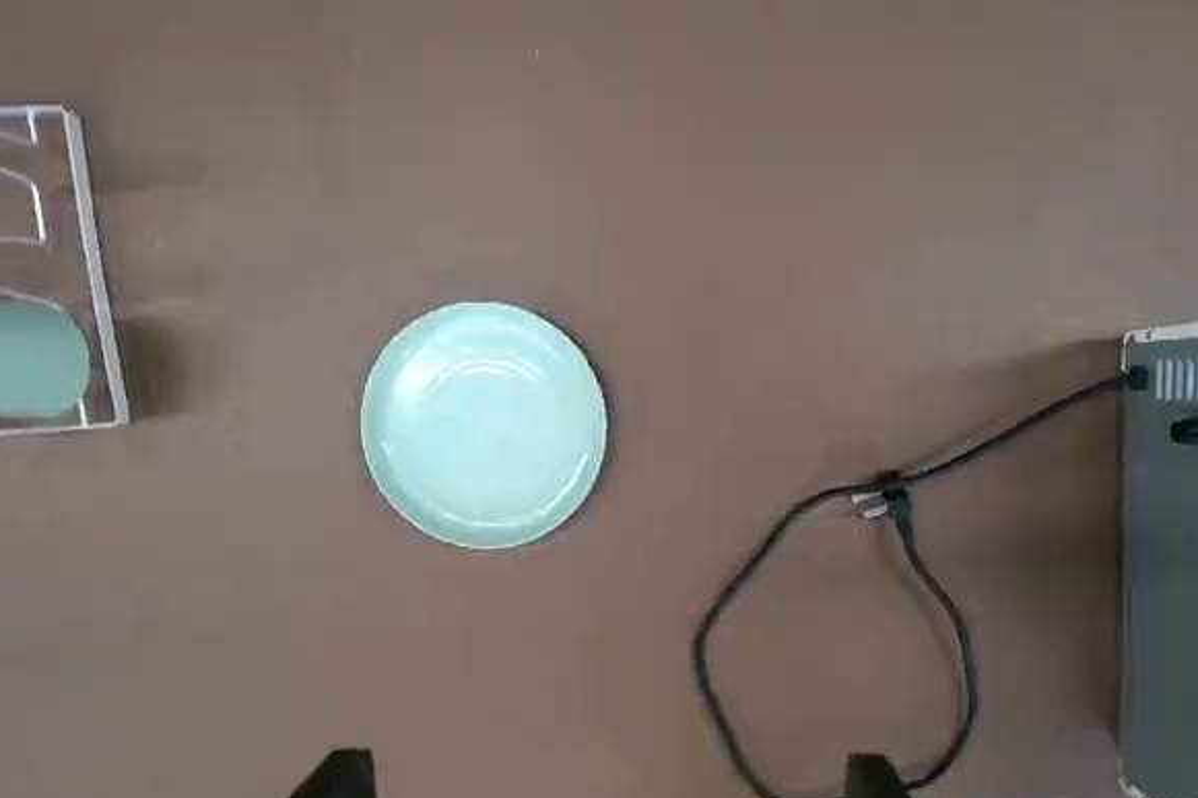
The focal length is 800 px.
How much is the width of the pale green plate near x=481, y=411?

About 0.184 m

